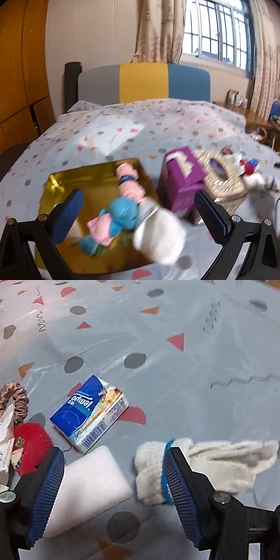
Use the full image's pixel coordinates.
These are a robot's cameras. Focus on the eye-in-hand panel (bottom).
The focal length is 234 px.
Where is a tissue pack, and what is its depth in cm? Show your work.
Position in the image: (90, 413)
Edges: (65, 438), (115, 387)
Size in pixels = √((115 − 65)² + (438 − 387)²) = 71 px
Physical size ≈ 7.4 cm
Distance from the camera = focal length × physical size ÷ size in pixels = 234 × 7.4 ÷ 71 = 24.4 cm
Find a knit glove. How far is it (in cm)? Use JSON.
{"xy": [222, 462], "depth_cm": 15.1}
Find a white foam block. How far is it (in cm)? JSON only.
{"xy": [92, 485], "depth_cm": 19.4}
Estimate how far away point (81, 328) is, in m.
0.376
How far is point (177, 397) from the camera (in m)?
0.242
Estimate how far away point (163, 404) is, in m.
0.242
